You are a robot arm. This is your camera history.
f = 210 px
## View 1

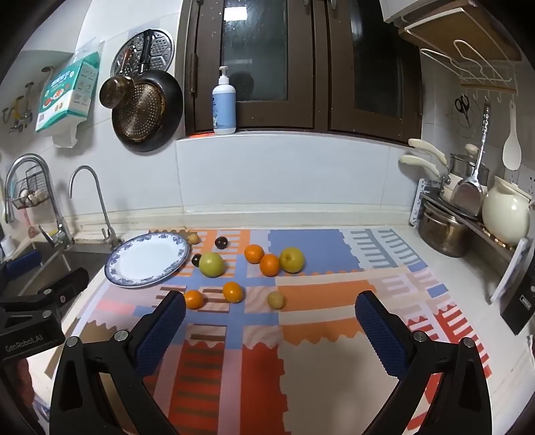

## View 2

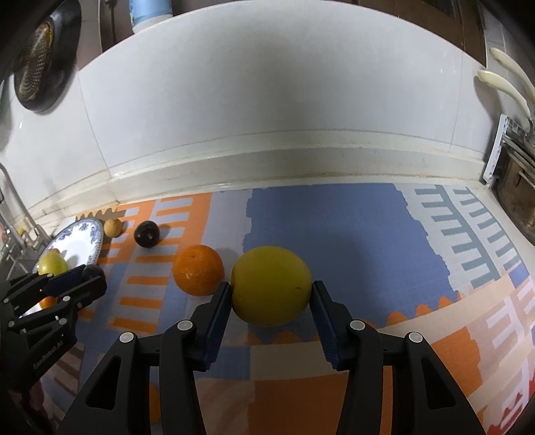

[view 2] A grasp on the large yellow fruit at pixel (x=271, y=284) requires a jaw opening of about 1.7 in.
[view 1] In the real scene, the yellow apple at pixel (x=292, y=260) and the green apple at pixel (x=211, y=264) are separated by 5.8 in, point to point.
